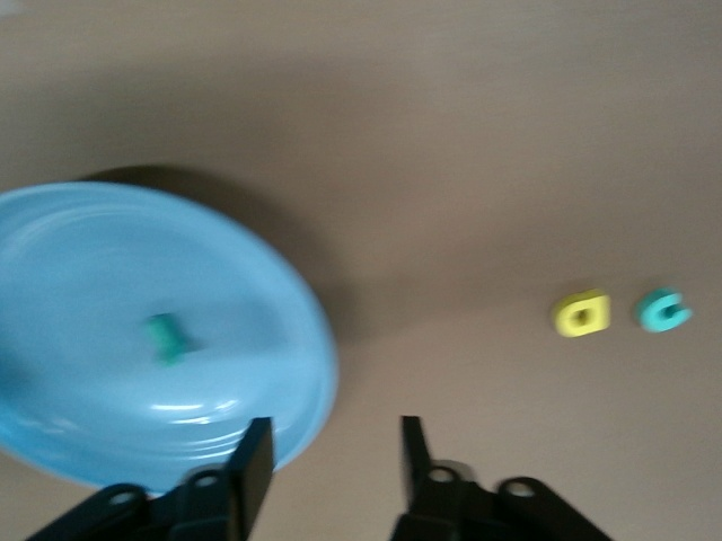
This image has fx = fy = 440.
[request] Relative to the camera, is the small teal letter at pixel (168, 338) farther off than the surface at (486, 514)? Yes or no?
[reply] Yes.
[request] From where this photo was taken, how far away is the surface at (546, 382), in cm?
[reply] Its depth is about 27.3 cm.
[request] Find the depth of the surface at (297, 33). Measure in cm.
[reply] Its depth is about 17.7 cm.
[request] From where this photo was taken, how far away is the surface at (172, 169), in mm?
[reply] Close to 201 mm.
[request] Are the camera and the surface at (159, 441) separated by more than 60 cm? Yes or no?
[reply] No.
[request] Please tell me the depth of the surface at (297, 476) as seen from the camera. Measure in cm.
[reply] Around 30.5 cm.
